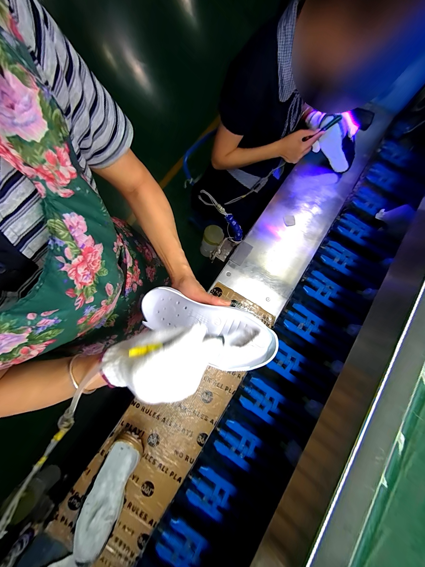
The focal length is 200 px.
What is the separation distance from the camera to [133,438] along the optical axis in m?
0.513

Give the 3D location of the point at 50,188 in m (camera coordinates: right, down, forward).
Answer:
(-0.145, -0.085, 0.179)

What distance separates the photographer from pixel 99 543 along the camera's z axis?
478 mm

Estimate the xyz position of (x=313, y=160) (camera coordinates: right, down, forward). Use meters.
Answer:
(0.409, -0.497, 0.808)

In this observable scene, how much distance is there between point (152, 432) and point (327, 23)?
1141 millimetres

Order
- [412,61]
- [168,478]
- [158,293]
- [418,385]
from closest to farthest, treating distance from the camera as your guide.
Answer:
[418,385]
[158,293]
[168,478]
[412,61]

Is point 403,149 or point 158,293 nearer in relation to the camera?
point 158,293

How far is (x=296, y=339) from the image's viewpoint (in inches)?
26.95

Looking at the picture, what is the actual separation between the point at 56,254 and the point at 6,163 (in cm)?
7.3

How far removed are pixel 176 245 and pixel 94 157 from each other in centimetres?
17.6

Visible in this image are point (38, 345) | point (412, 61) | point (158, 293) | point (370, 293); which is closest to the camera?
point (38, 345)

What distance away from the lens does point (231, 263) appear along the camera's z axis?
692mm

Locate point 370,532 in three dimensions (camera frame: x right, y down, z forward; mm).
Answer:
(165, 260, 208)

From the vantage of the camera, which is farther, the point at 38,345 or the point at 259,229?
the point at 259,229

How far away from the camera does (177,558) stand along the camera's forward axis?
0.531m

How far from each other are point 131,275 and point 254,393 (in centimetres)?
51.2

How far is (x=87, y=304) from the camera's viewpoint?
23.1 cm

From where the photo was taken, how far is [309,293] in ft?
2.304

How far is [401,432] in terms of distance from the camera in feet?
0.764

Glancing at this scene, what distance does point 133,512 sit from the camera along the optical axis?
52.3cm

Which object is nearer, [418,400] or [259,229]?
[418,400]

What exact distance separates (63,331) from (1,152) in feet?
0.560

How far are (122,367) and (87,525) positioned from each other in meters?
0.570
